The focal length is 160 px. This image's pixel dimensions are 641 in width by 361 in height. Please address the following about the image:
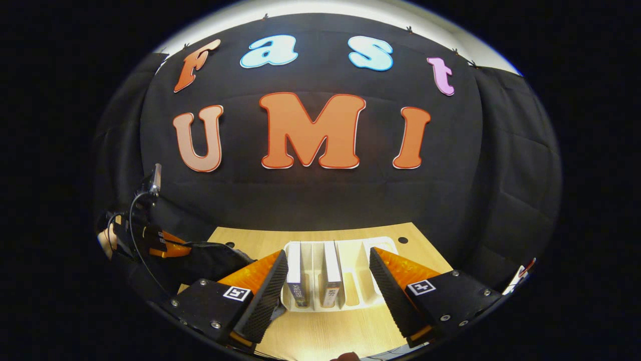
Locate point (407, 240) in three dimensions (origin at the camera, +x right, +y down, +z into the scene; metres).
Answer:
(0.428, 0.317, 0.668)

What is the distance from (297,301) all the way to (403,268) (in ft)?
1.397

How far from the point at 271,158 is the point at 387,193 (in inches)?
21.48

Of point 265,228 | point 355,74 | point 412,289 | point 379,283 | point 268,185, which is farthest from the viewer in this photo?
point 265,228

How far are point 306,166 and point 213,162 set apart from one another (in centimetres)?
40.8

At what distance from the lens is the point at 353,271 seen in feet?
1.709

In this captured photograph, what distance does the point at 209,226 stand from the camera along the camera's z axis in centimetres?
74.3

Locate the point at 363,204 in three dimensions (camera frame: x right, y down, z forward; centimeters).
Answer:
(19.9, 10.6, 73.3)

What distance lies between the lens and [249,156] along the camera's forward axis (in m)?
0.575

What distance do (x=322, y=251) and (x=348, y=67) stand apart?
0.751 metres

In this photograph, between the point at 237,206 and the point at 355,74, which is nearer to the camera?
the point at 355,74

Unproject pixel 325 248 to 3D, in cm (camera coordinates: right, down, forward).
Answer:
(1.0, 19.3, 39.8)

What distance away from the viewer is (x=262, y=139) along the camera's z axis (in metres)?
0.550

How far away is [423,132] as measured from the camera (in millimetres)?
576

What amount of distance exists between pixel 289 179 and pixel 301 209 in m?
0.177

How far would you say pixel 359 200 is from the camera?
2.368 ft

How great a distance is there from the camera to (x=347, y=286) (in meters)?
0.459

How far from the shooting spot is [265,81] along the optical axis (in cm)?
45.2

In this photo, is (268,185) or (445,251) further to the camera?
(445,251)

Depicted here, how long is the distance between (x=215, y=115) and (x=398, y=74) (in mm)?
764

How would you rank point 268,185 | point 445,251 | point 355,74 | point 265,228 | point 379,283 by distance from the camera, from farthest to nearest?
point 445,251, point 265,228, point 268,185, point 355,74, point 379,283

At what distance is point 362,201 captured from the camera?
28.59 inches

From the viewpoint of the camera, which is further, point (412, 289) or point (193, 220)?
point (193, 220)
